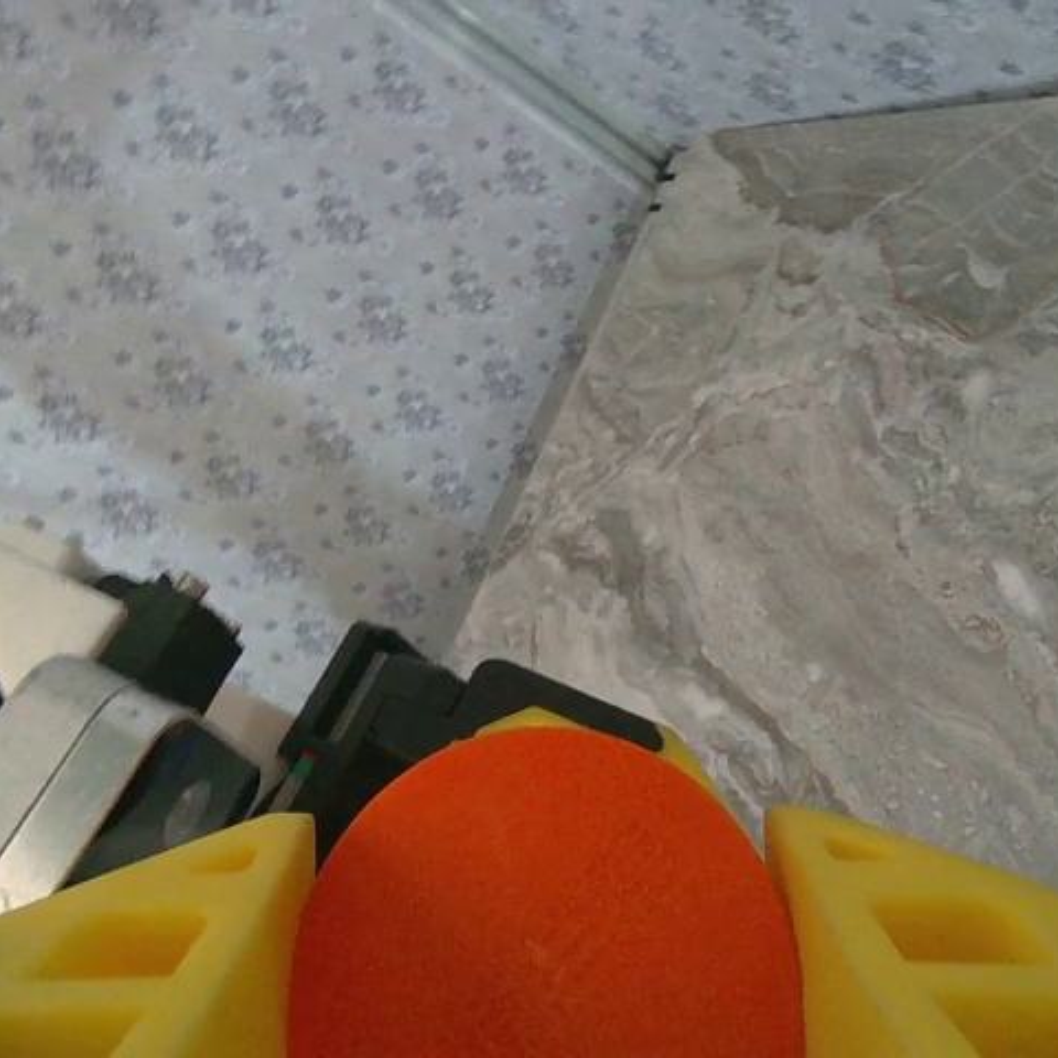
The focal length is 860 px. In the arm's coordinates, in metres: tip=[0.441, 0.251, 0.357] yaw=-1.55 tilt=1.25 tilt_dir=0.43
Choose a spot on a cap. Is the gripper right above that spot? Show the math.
Cap: pixel (547, 893)
Spot straight below the gripper: (537, 855)
Error right in the image ≈ 0.007 m
Error up in the image ≈ -0.006 m
Image right, in the arm's axes = (cos(yaw), sin(yaw)) = (cos(-1.55), sin(-1.55)) = (0.021, -1.000)
Image up, in the arm's axes = (-sin(yaw), cos(yaw)) = (1.000, 0.021)
Move = error right × image right + error up × image up = 0.007 × (0.021, -1.000) + (-0.006) × (1.000, 0.021) = (-0.006, -0.007) m
New position = tip + move = (0.441, 0.251) + (-0.006, -0.007) = (0.435, 0.244) m
Distance to move = √((-0.006)² + (-0.007)²) = 0.009 m
Lined up (within 0.02 m)? 0.009 < 0.02, so yes
